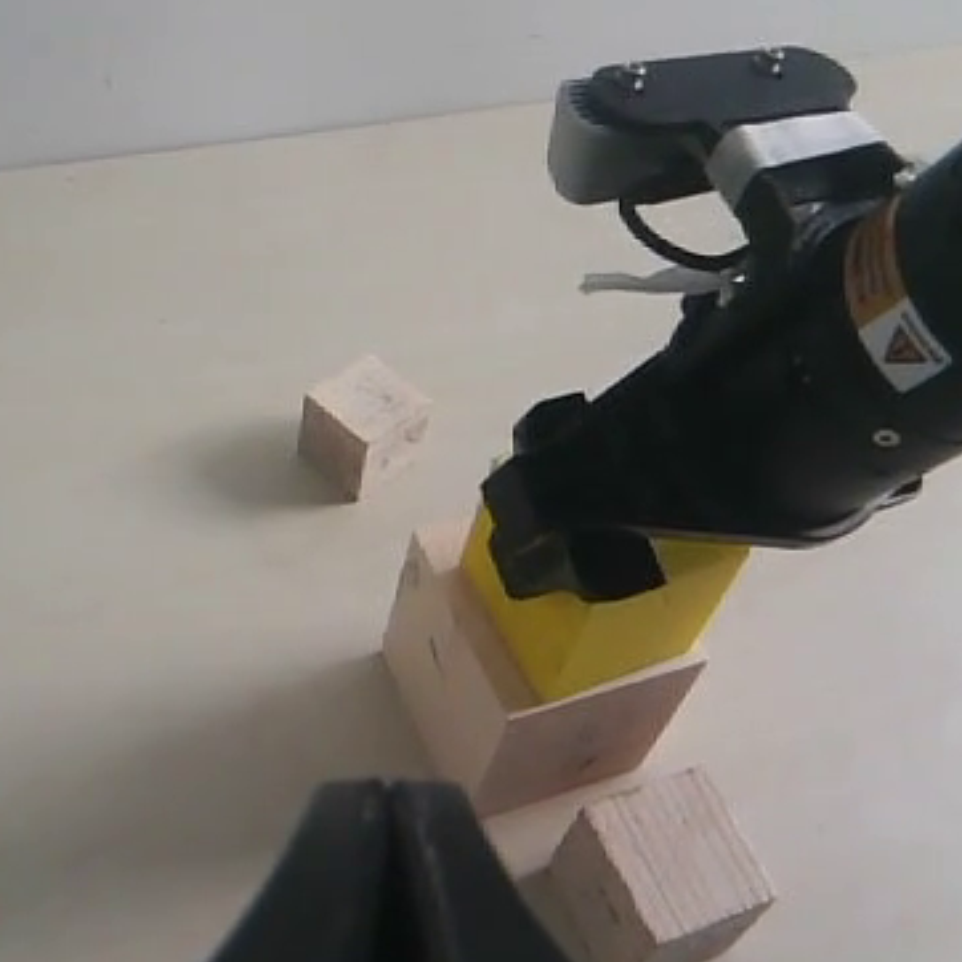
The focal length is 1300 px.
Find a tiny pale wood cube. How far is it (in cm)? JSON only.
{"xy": [660, 880], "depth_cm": 41.7}
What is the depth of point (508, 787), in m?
0.472
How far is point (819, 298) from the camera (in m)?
0.291
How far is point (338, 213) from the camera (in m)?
0.695
